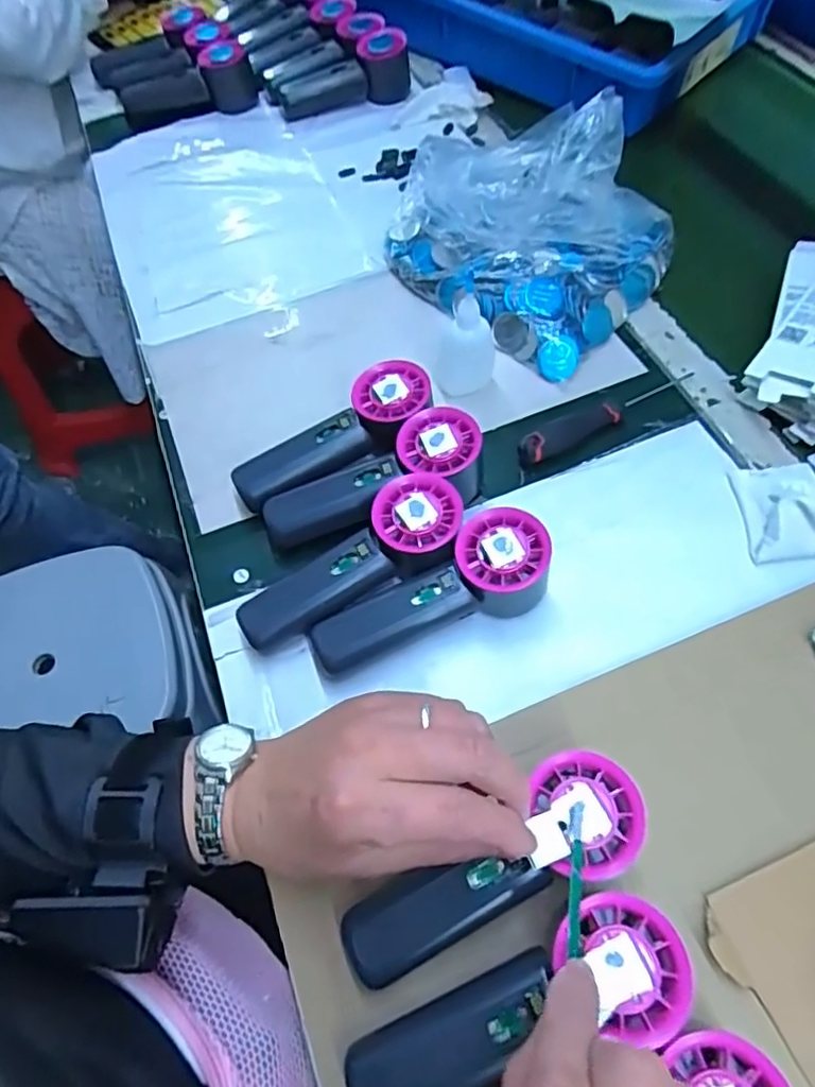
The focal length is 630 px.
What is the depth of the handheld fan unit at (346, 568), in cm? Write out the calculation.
Opposite edges: (236, 613), (460, 500)
Actual size ~ 16.3 cm
Apparent size = sqrt((460 - 236)**2 + (613 - 500)**2) = 251 px
Distance = focal length * actual size / apparent size = 630 * 16.3 / 251 = 40.9 cm
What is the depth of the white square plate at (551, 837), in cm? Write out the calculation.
Opposite edges: (548, 811), (548, 866)
Actual size ~ 2.6 cm
Apparent size = 866 - 811 = 55 px
Distance = focal length * actual size / apparent size = 630 * 2.6 / 55 = 29.8 cm
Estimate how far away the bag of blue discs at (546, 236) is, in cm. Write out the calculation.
Opposite edges: (613, 90), (413, 294)
Actual size ~ 25.4 cm
Apparent size = sqrt((613 - 413)**2 + (294 - 90)**2) = 286 px
Distance = focal length * actual size / apparent size = 630 * 25.4 / 286 = 56.0 cm
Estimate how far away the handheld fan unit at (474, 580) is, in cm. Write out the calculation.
Opposite edges: (309, 634), (552, 554)
Actual size ~ 16.1 cm
Apparent size = sqrt((552 - 309)**2 + (634 - 554)**2) = 256 px
Distance = focal length * actual size / apparent size = 630 * 16.1 / 256 = 39.6 cm
